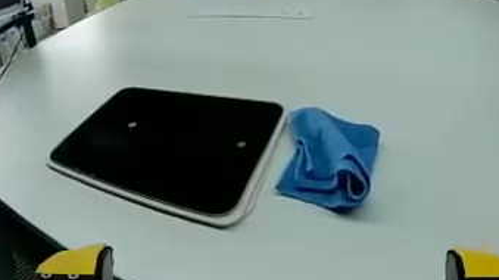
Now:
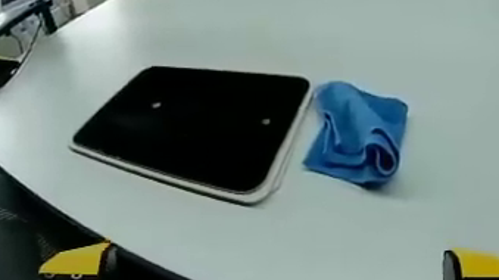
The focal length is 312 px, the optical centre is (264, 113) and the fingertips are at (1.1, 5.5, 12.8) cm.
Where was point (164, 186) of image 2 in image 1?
[138, 207]
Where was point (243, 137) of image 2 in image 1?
[218, 160]
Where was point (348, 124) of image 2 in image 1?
[320, 150]
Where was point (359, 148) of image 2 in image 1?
[331, 173]
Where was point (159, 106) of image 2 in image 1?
[135, 126]
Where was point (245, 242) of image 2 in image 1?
[218, 264]
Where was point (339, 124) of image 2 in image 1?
[311, 150]
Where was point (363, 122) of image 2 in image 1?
[335, 148]
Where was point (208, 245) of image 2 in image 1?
[182, 266]
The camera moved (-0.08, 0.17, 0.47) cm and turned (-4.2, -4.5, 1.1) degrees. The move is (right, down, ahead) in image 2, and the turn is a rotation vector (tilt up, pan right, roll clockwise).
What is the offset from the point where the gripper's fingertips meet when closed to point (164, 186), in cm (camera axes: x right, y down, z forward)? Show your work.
In image 1: (138, 207)
Lens distortion: too large to triangulate
Estimated depth ≈ 23.8 cm
Right of the camera ≈ -8.1 cm
Down from the camera ≈ 5.9 cm
Offset = (right, down, depth) − fingertips = (-8.1, 5.9, 23.8) − (1.1, 5.5, 12.8) = (-9.2, 0.4, 11.0) cm
Would closing now pinch that exact spot? no
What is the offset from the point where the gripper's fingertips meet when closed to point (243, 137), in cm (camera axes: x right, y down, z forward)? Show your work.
In image 1: (218, 160)
Lens distortion: small
With the camera's turn undone = (218, 160) rotated by (4.2, 4.5, -1.1) degrees = (244, 137)
Shift in x = 244 − 243 = 1 px, too small to triangulate
Estimated depth ≈ 26.5 cm
Right of the camera = (x − centre x) × depth ÷ focal length = (243 − 264) × 26.5 ÷ 312 = -1.8 cm
Down from the camera = (y − centre y) × depth ÷ focal length = (137 − 113) × 26.5 ÷ 312 = 2.0 cm
Offset = (right, down, depth) − fingertips = (-1.8, 2.0, 26.5) − (1.1, 5.5, 12.8) = (-2.9, -3.5, 13.7) cm
Would closing now pinch that exact spot? no
